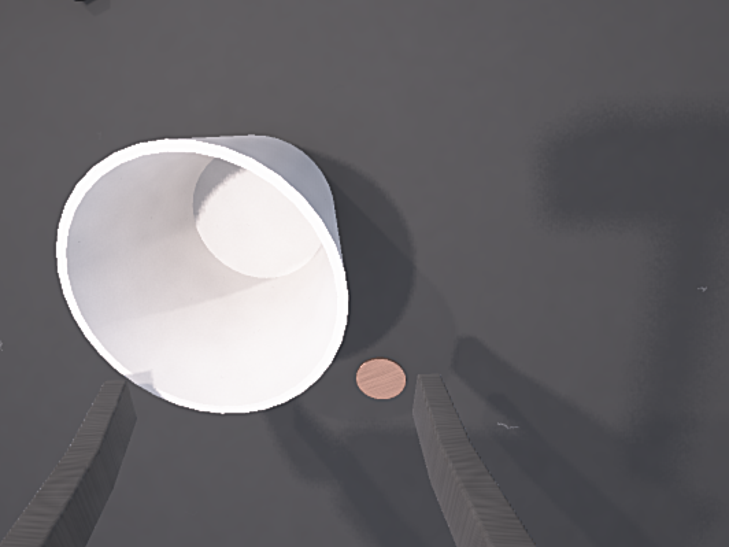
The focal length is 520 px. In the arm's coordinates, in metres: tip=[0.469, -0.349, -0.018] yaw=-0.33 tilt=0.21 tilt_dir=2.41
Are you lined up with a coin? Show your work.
Coin: at (381, 377)
Going straight down, the gripper lands at: (277, 386)
Offset right in the picture ≈ 0.035 m
Offset up in the picture ≈ -0.041 m
Picture right, in the arm's axes = (cos(yaw), sin(yaw)) = (cos(-0.33), sin(-0.33)) = (0.946, -0.324)
Picture up, in the arm's axes = (-sin(yaw), cos(yaw)) = (0.324, 0.946)
Move = offset right × picture right + offset up × picture up = 0.035 × (0.946, -0.324) + (-0.041) × (0.324, 0.946) = (0.020, -0.050) m
New position = tip + move = (0.469, -0.349) + (0.020, -0.050) = (0.489, -0.399) m
Length of the move = √(0.020² + (-0.050)²) = 0.054 m
Lined up (within 0.02 m)? 0.054 ≥ 0.02, so no
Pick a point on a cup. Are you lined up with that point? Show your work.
Cup: at (207, 269)
Going straight down, the gripper lands at: (277, 386)
Offset right in the picture ≈ -0.043 m
Offset up in the picture ≈ 0.017 m
Picture right, in the arm's axes = (cos(yaw), sin(yaw)) = (cos(-0.33), sin(-0.33)) = (0.946, -0.324)
Picture up, in the arm's axes = (-sin(yaw), cos(yaw)) = (0.324, 0.946)
Move = offset right × picture right + offset up × picture up = -0.043 × (0.946, -0.324) + 0.017 × (0.324, 0.946) = (-0.035, 0.030) m
New position = tip + move = (0.469, -0.349) + (-0.035, 0.030) = (0.434, -0.319) m
Length of the move = √((-0.035)² + 0.030²) = 0.046 m
Lined up (within 0.02 m)? 0.046 ≥ 0.02, so no
